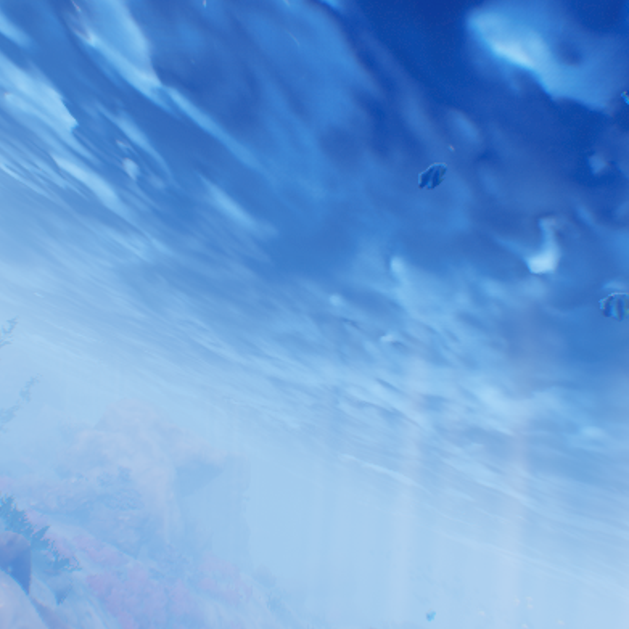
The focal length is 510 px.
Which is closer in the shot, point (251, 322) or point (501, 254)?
point (501, 254)

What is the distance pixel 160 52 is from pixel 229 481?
1443 inches

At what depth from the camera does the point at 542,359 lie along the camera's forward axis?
1443 cm

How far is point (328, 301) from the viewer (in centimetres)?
1635

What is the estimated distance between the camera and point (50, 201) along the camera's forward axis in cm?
1787

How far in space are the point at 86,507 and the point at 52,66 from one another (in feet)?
69.4

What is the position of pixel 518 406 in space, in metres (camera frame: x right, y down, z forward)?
(6.73, 3.12, 17.93)

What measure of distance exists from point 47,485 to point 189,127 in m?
21.6

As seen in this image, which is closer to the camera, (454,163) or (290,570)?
(454,163)

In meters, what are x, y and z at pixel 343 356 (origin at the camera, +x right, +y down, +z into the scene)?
(1.04, 1.68, 20.30)

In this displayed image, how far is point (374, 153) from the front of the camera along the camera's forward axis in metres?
9.86

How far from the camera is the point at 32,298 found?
3484 cm

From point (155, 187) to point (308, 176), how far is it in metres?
5.21

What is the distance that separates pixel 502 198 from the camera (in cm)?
971

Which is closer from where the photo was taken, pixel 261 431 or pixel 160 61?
pixel 160 61

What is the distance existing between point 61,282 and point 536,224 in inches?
994

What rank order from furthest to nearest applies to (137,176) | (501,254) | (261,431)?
1. (261,431)
2. (137,176)
3. (501,254)

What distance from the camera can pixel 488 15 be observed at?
22.8ft

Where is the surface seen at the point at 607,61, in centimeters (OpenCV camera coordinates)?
(360, -313, 698)

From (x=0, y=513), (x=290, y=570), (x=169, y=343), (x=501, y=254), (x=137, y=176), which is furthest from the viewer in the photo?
(x=290, y=570)

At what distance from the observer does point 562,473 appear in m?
22.6

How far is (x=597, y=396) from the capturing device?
15.1 m

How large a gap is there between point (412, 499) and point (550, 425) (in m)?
30.8
